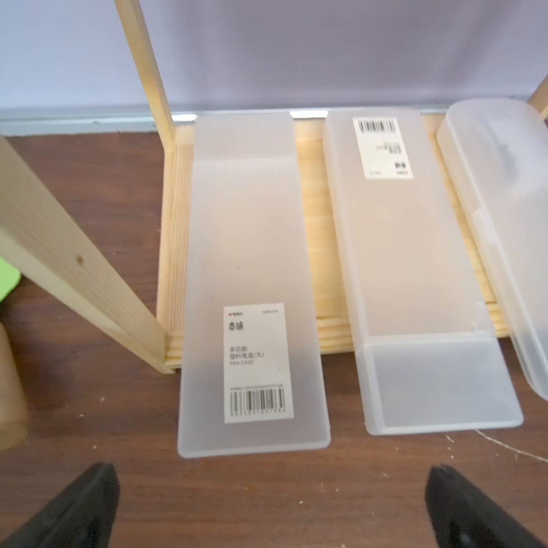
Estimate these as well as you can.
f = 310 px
> Please state where the white label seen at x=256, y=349 is relative to the camera as three numbers (x, y, z) in inches, using axes x right, y down, z forward.
[-0.3, 1.1, 6.2]
